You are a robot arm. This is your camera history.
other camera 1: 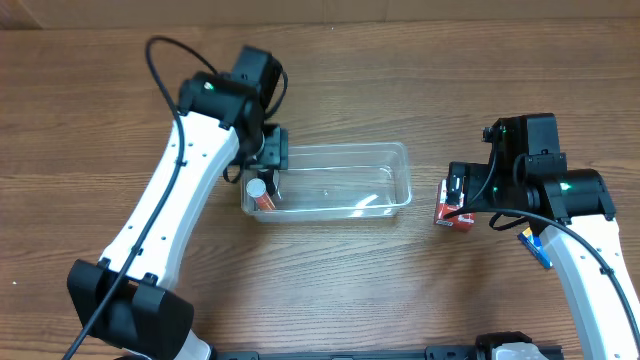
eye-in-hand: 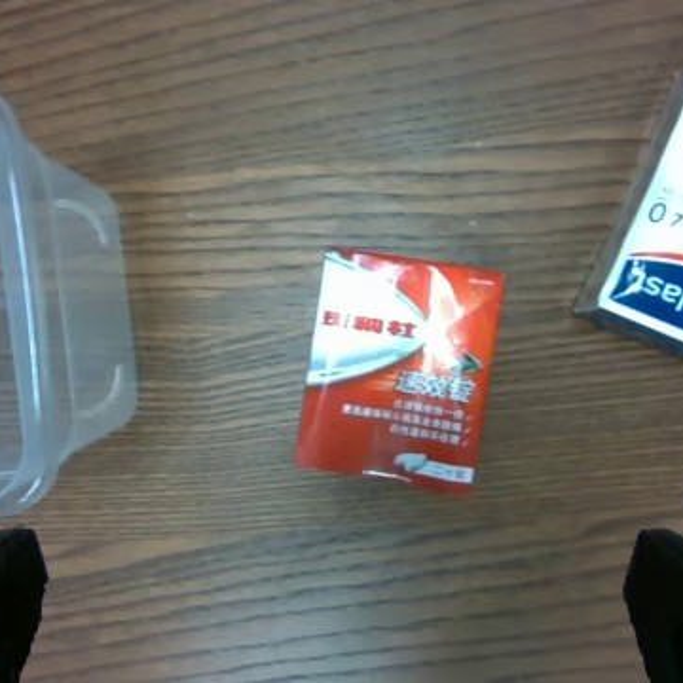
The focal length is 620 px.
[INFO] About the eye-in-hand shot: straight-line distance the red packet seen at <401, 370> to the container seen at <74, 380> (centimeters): 11.9
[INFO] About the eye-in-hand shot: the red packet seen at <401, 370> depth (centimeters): 23.7
